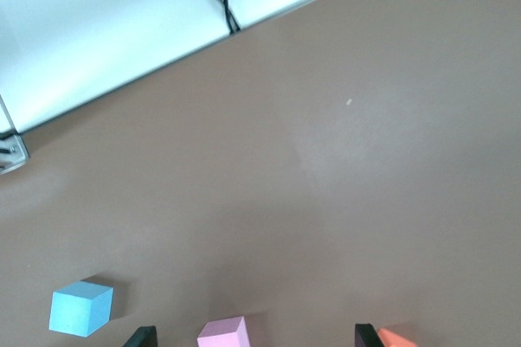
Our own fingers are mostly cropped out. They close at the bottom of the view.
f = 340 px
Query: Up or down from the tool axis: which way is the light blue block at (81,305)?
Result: down
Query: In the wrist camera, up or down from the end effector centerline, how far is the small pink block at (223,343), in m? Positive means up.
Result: -0.172
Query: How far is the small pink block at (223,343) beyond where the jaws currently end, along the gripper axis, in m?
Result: 0.303
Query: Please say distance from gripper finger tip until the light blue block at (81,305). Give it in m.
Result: 0.442
